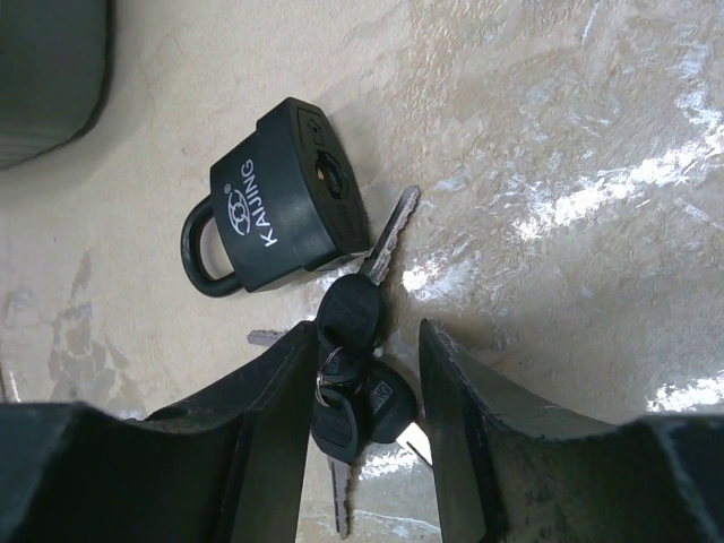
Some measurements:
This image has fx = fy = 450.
Q1. Scrolling through this picture from its lower end, which of the black padlock or the key seen at <341, 429> do you come across first?
A1. The key

Q2. If this image loads line by line from the bottom up, which of the key seen at <341, 429> or the black padlock appears on screen first?
A2. The key

